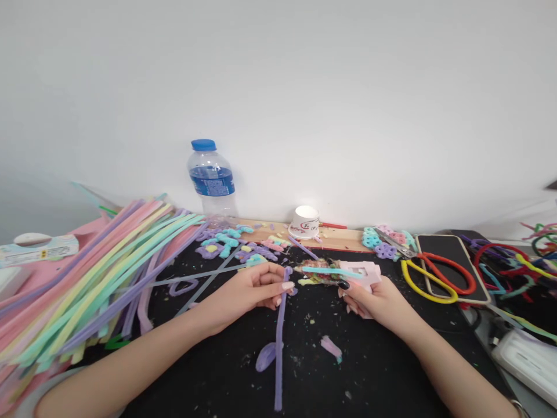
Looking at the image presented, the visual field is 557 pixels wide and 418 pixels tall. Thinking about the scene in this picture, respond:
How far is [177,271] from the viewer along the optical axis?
32.8cm

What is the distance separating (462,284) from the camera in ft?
0.880

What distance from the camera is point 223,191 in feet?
1.079

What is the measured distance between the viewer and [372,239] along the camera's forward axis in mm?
372

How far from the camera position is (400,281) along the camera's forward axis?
0.300m

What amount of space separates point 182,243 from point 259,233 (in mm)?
144

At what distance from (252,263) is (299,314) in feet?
0.412

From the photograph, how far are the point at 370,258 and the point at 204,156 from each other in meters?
0.387

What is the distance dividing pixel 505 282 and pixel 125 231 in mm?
660

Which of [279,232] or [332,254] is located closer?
[332,254]

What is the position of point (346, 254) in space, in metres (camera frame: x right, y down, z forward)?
(0.139, 0.122, 0.353)

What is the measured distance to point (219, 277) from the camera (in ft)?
1.033

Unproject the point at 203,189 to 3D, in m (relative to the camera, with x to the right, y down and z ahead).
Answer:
(-0.122, -0.042, 0.324)

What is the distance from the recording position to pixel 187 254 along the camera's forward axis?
1.159 feet

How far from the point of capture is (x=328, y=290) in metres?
0.289

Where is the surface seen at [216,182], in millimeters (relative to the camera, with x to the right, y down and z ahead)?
(-97, -56, 310)

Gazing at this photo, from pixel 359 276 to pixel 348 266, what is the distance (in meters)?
0.019

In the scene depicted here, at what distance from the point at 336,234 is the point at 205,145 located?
336 millimetres

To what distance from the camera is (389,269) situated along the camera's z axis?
326 millimetres
